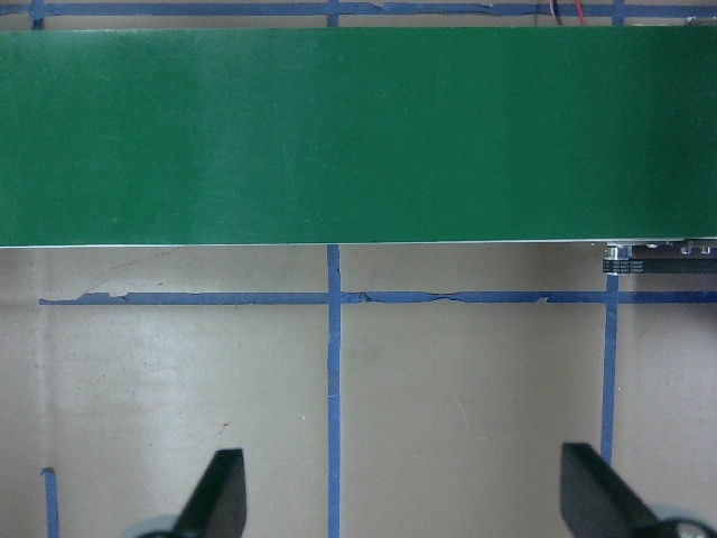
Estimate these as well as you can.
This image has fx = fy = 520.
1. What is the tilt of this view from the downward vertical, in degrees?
4
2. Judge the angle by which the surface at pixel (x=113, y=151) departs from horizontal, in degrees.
3
